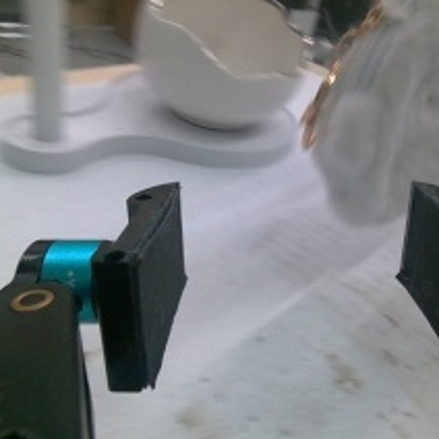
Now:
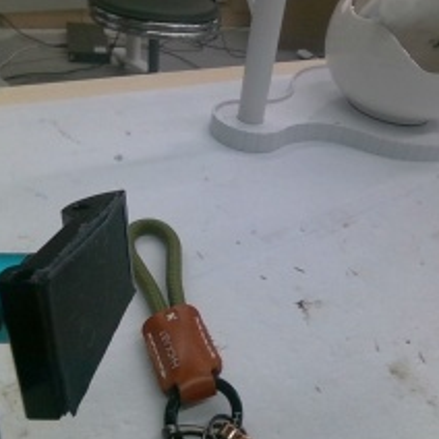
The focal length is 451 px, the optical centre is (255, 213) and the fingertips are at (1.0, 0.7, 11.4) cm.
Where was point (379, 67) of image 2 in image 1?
[189, 71]
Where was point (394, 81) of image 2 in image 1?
[206, 86]
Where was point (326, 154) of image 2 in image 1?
[140, 168]
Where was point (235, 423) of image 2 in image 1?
out of view
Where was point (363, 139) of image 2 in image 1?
[181, 149]
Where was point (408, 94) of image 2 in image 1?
[225, 98]
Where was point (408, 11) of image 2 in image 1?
[210, 11]
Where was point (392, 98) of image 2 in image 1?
[207, 104]
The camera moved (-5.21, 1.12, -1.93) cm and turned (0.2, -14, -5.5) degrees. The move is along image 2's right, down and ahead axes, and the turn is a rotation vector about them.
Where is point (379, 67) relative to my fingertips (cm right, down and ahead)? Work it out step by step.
Match in image 1: (189, 71)
Lens distortion: small
With the camera's turn undone = (189, 71) rotated by (-0.2, 14, 5.5) degrees = (313, 73)
Disparity in x = 313 - 379 = -66 px
Pixels from centre = 313 - 255 = 58 px
Depth = (focal length * move right - pixels from centre * move ahead) / disparity = (451 * (-5.21) - 58 * (-1.93)) / (-66) = (-2349.71 - (-111.94)) / (-66) = -2237.77 / (-66) = 33.9 cm
Right of the camera = (x - centre x) * depth / focal length = (379 - 255) * 33.9 / 451 = 9.3 cm
Down from the camera = (y - centre y) * depth / focal length = (67 - 213) * 33.9 / 451 = -11.0 cm
From the fingertips = (right, down, depth) - fingertips = (9.3, -11.0, 33.9) - (1.0, 0.7, 11.4) = (8.3, -11.7, 22.5) cm
If I closed now, would that point be between the fingertips? no
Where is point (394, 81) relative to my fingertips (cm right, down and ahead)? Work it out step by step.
Match in image 1: (206, 86)
Lens distortion: small
With the camera's turn undone = (206, 86) rotated by (-0.2, 14, 5.5) degrees = (329, 88)
Disparity in x = 329 - 394 = -65 px
Pixels from centre = 329 - 255 = 74 px
Depth = (focal length * move right - pixels from centre * move ahead) / disparity = (451 * (-5.21) - 74 * (-1.93)) / (-65) = (-2349.71 - (-142.82)) / (-65) = -2206.89 / (-65) = 34.0 cm
Right of the camera = (x - centre x) * depth / focal length = (394 - 255) * 34.0 / 451 = 10.5 cm
Down from the camera = (y - centre y) * depth / focal length = (81 - 213) * 34.0 / 451 = -10.0 cm
From the fingertips = (right, down, depth) - fingertips = (10.5, -10.0, 34.0) - (1.0, 0.7, 11.4) = (9.5, -10.7, 22.6) cm
If I closed now, would that point be between the fingertips? no
